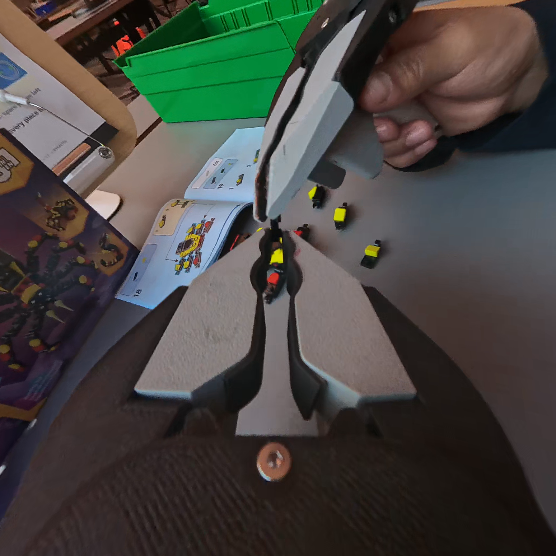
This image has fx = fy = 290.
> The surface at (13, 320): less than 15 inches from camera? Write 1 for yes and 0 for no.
1
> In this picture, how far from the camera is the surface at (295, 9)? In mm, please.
409 millimeters
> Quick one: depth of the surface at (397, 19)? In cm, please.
12 centimeters
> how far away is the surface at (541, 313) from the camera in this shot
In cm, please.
16 centimeters
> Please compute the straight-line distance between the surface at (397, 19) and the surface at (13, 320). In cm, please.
29 centimeters
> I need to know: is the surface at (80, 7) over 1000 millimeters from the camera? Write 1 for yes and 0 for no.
1
